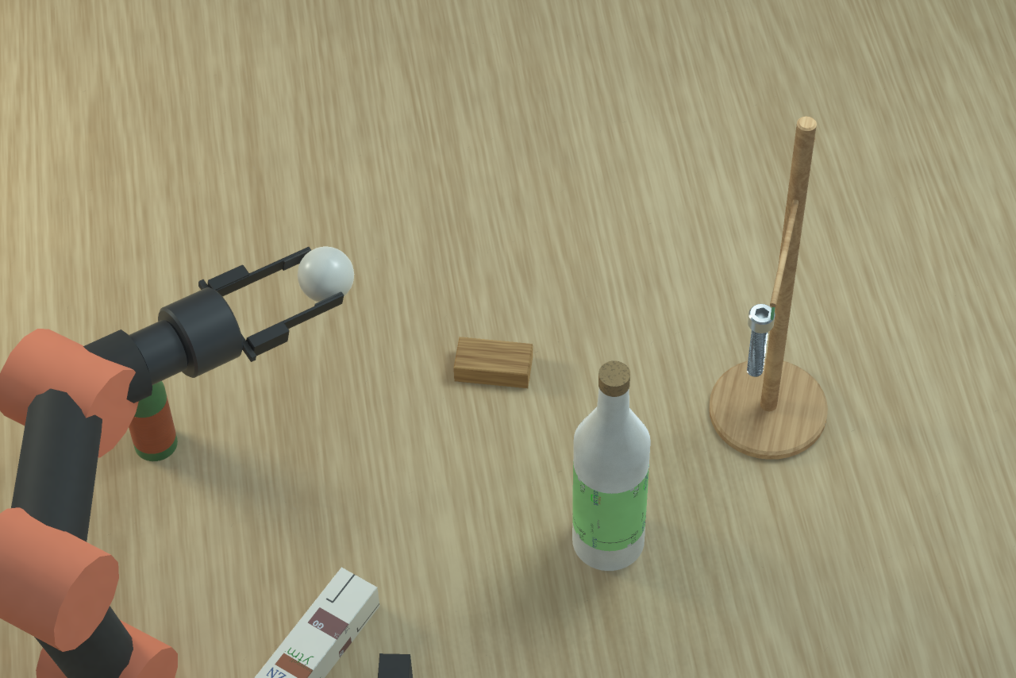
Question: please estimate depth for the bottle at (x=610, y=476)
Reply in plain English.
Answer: The distance from the camera to the bottle at (x=610, y=476) is 7.1 feet.

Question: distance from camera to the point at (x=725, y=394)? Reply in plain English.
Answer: Along the camera's viewing axis, the point at (x=725, y=394) is 8.0 feet out.

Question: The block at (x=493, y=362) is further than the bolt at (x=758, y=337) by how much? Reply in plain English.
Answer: Subtracting the depth of the bolt at (x=758, y=337) from that of the block at (x=493, y=362) gives 1.1 feet.

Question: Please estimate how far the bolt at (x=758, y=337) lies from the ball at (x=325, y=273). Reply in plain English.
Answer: In the real scene, the bolt at (x=758, y=337) and the ball at (x=325, y=273) are separated by 1.4 feet, point to point.

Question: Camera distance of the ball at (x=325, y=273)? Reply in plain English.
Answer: The distance between the camera and the ball at (x=325, y=273) comes out to 7.2 feet.

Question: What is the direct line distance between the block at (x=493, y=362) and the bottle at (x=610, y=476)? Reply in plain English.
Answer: The distance from the block at (x=493, y=362) to the bottle at (x=610, y=476) is 1.0 feet.

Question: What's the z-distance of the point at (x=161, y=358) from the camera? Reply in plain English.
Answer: Looking through the camera, the point at (x=161, y=358) is about 6.9 feet away.

